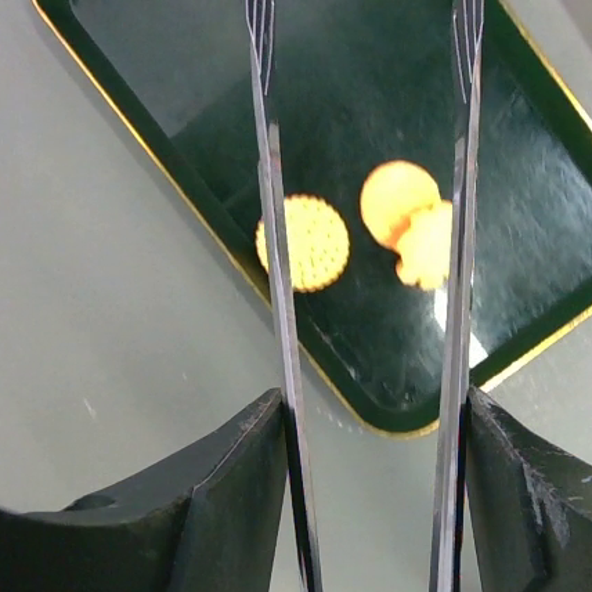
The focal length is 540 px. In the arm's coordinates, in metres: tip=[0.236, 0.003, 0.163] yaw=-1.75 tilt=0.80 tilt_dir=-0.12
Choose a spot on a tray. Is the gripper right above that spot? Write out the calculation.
Tray: at (361, 83)
Spot straight below the gripper: (393, 347)
Error right in the picture ≈ -0.017 m
Error up in the picture ≈ 0.139 m
Picture right, in the arm's axes = (cos(yaw), sin(yaw)) = (cos(-1.75), sin(-1.75)) = (-0.178, -0.984)
Picture up, in the arm's axes = (-sin(yaw), cos(yaw)) = (0.984, -0.178)
Move = error right · picture right + error up · picture up = -0.017 · (-0.178, -0.984) + 0.139 · (0.984, -0.178) = (0.140, -0.008) m
Goal = tip + move = (0.236, 0.003) + (0.140, -0.008) = (0.376, -0.005) m
Length of the move = √(0.140² + (-0.008)²) = 0.140 m
Lined up (within 0.02 m)? 0.140 ≥ 0.02, so no
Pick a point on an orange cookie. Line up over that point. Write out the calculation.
Orange cookie: at (399, 187)
Spot straight below the gripper: (393, 347)
Error right in the picture ≈ 0.003 m
Error up in the picture ≈ 0.084 m
Picture right, in the arm's axes = (cos(yaw), sin(yaw)) = (cos(-1.75), sin(-1.75)) = (-0.178, -0.984)
Picture up, in the arm's axes = (-sin(yaw), cos(yaw)) = (0.984, -0.178)
Move = error right · picture right + error up · picture up = 0.003 · (-0.178, -0.984) + 0.084 · (0.984, -0.178) = (0.082, -0.018) m
Goal = tip + move = (0.236, 0.003) + (0.082, -0.018) = (0.318, -0.015) m
Length of the move = √(0.082² + (-0.018)²) = 0.084 m
Lined up already (within 0.02 m)? 0.084 ≥ 0.02, so no
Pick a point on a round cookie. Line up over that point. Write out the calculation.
Round cookie: at (318, 248)
Spot straight below the gripper: (393, 347)
Error right in the picture ≈ -0.038 m
Error up in the picture ≈ 0.053 m
Picture right, in the arm's axes = (cos(yaw), sin(yaw)) = (cos(-1.75), sin(-1.75)) = (-0.178, -0.984)
Picture up, in the arm's axes = (-sin(yaw), cos(yaw)) = (0.984, -0.178)
Move = error right · picture right + error up · picture up = -0.038 · (-0.178, -0.984) + 0.053 · (0.984, -0.178) = (0.059, 0.028) m
Goal = tip + move = (0.236, 0.003) + (0.059, 0.028) = (0.295, 0.031) m
Length of the move = √(0.059² + 0.028²) = 0.065 m
Lined up already (within 0.02 m)? 0.065 ≥ 0.02, so no
